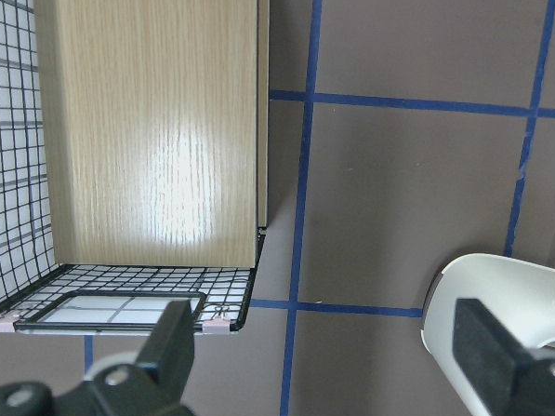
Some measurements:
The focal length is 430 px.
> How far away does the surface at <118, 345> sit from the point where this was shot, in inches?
Around 19.9 inches
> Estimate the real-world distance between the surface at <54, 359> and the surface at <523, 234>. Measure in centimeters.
Around 56.1 centimeters
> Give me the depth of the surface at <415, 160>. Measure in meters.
Around 0.476 meters
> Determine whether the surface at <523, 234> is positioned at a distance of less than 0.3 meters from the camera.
No
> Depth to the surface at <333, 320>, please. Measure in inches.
Around 19.7 inches
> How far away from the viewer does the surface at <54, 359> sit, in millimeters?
Around 512 millimeters
